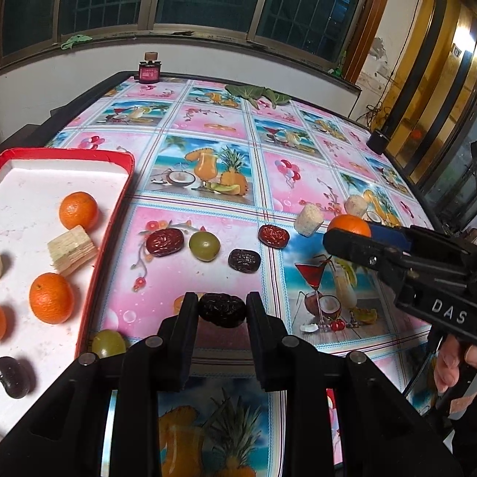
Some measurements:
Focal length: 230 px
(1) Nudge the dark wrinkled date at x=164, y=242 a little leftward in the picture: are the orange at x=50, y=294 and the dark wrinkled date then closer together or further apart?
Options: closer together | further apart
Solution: closer together
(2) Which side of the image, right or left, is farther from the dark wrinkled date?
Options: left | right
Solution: right
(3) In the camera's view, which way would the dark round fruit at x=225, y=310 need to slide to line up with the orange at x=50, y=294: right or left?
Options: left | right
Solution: left
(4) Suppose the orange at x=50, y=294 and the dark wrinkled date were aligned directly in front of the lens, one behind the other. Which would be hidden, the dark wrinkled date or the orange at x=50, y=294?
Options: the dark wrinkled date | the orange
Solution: the dark wrinkled date
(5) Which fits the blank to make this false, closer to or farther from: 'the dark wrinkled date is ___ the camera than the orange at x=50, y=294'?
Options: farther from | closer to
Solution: closer to
